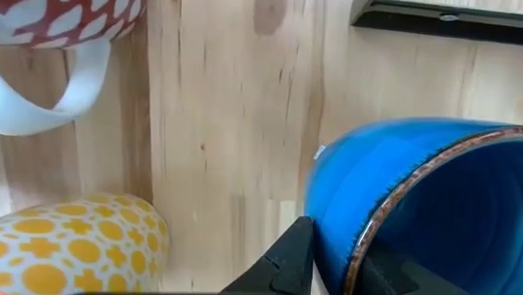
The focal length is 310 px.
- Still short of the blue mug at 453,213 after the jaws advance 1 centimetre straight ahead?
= yes
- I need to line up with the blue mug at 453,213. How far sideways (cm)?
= right: 5.7
